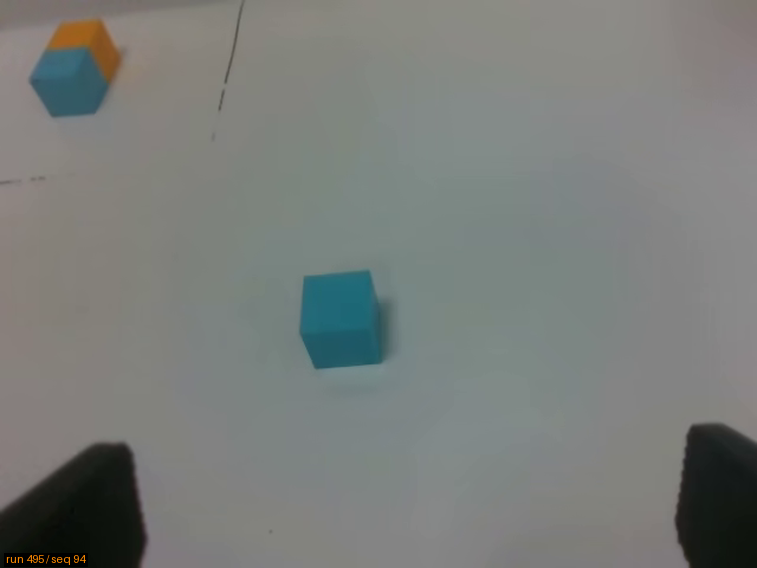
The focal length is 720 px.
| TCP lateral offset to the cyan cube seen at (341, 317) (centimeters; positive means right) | -1.6 |
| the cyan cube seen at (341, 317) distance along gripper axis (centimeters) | 25.6 |
